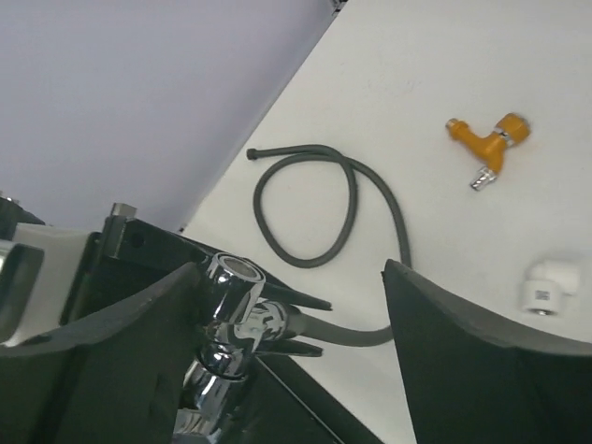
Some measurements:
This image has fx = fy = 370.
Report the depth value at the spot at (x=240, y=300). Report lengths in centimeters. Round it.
15
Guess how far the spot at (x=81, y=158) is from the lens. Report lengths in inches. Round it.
25
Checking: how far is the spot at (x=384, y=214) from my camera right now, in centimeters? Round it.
54
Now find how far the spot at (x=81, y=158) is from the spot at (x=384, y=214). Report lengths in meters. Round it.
0.51
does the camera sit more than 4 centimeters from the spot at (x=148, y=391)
yes
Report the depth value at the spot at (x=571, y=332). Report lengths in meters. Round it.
0.37
